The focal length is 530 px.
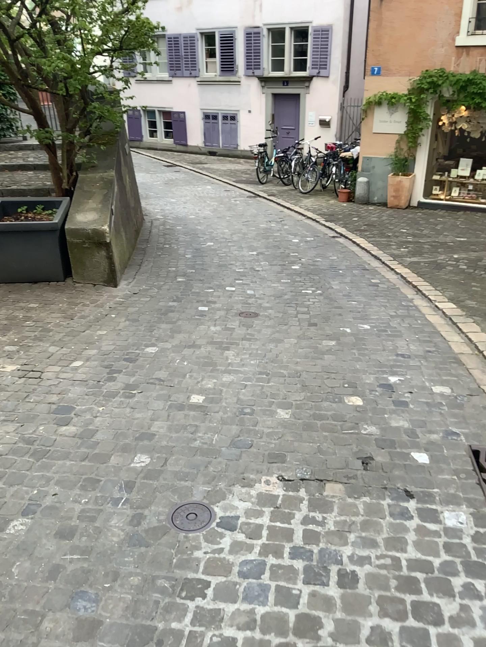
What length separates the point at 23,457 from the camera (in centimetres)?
254

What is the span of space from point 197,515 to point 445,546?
95cm

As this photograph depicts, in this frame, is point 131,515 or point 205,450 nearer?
point 131,515

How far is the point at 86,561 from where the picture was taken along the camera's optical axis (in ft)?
6.33

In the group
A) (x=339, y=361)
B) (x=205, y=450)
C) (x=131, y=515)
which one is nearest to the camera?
(x=131, y=515)

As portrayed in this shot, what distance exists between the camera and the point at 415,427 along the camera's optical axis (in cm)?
281

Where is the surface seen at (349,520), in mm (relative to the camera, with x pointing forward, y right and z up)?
(2115, 425, -810)

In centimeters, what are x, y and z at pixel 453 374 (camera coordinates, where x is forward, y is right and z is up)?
(345, 136, -37)

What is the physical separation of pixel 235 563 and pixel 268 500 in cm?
37

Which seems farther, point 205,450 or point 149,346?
point 149,346

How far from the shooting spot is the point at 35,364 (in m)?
3.56

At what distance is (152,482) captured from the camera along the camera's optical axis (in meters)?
2.36

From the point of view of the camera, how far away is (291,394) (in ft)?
10.5

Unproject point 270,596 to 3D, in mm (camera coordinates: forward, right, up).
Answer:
(1780, 96, -934)

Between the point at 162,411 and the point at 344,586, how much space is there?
4.74 ft

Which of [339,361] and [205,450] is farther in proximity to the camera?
[339,361]

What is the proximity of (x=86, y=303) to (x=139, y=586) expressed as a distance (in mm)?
3350

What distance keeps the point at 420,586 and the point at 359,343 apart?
2280mm

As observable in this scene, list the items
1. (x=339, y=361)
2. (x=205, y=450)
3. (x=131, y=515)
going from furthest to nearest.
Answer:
(x=339, y=361)
(x=205, y=450)
(x=131, y=515)

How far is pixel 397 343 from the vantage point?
3.95 m

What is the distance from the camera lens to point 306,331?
4.22m

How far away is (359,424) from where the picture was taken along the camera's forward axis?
2844mm

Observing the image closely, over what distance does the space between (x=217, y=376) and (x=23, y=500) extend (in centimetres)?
144
